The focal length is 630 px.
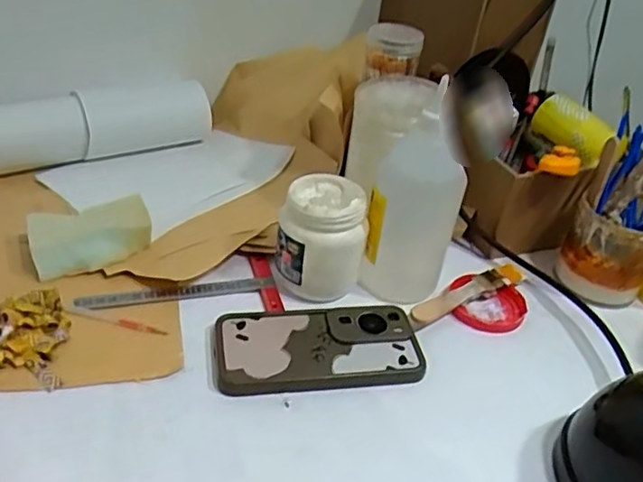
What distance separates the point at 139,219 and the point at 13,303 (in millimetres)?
123

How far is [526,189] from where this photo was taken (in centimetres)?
60.2

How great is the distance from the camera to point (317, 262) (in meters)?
0.52

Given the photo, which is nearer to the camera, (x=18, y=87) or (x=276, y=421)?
(x=276, y=421)

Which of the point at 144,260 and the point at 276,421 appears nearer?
the point at 276,421

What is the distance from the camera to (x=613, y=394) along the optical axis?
42.3 cm

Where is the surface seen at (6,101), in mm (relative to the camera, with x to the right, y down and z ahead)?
(-309, -137, 618)

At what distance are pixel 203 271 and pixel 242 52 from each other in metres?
0.36

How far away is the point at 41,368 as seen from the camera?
46.6 cm

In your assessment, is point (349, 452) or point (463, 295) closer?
point (349, 452)

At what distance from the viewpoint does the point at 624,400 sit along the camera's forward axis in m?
0.41

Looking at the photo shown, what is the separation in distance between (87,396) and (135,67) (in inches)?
14.33

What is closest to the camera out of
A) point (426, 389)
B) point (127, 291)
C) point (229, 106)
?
point (426, 389)

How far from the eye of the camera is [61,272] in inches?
21.63

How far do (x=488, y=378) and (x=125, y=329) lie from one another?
29.5 cm

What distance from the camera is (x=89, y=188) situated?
2.357 ft

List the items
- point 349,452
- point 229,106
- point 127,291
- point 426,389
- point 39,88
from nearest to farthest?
point 349,452, point 426,389, point 127,291, point 39,88, point 229,106

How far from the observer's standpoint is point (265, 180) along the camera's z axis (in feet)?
2.25

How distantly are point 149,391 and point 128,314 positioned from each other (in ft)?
0.27

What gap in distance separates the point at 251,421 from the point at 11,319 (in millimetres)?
201

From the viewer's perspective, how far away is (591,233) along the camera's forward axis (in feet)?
1.89

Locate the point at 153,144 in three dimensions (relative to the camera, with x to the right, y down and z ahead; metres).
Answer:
(-0.195, -0.112, 0.731)

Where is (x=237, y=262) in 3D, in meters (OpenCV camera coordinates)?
(-0.079, 0.020, 0.593)
